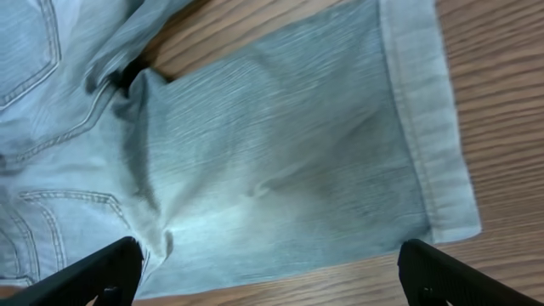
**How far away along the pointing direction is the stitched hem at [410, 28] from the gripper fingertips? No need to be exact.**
About 14 centimetres, forward only.

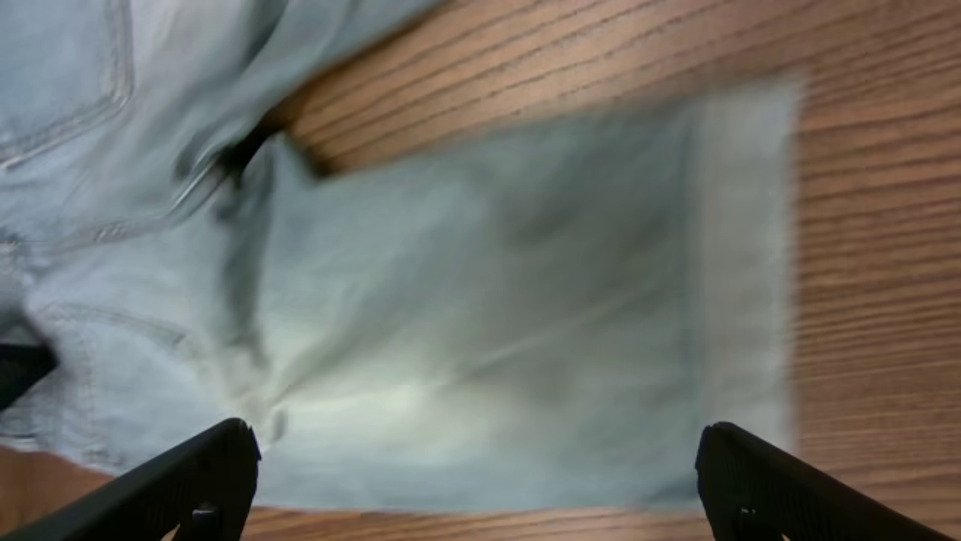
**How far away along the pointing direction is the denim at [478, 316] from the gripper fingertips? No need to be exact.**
About 15 centimetres, forward only.

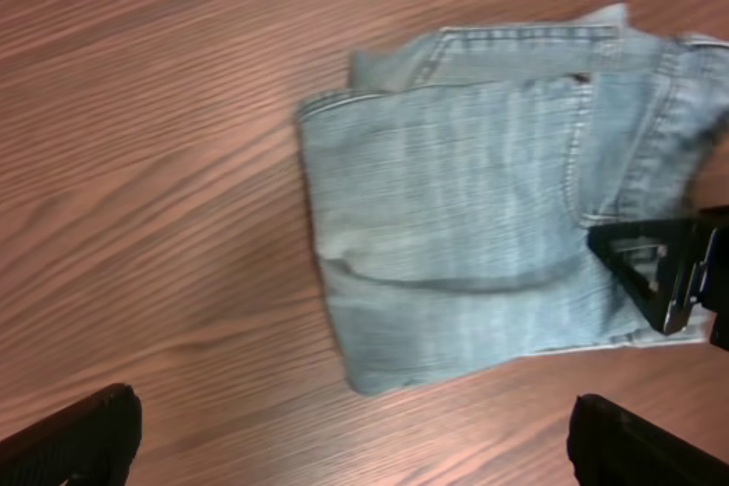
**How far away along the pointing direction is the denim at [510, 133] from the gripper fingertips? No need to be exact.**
About 24 centimetres, forward only.

